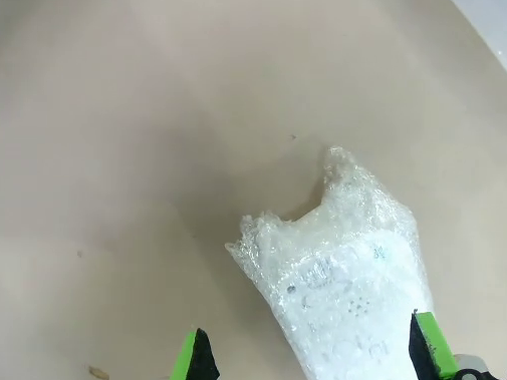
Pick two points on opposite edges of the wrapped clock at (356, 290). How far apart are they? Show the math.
Actual span ≈ 7.9 cm
Edge pixels: (283, 332), (420, 254)
Span in the image = √((420 - 283)² + (332 - 254)²) = 158 px
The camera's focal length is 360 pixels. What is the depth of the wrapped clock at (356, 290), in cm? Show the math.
Depth = focal length × actual span / span in the image = 360 × 7.9 / 158 = 18.0 cm
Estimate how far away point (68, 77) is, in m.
0.168
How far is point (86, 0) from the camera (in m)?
0.155
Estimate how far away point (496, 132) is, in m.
0.212
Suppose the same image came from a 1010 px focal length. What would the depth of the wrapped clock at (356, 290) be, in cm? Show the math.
Depth = focal length × actual span / span in the image = 1010 × 7.9 / 158 = 50.5 cm
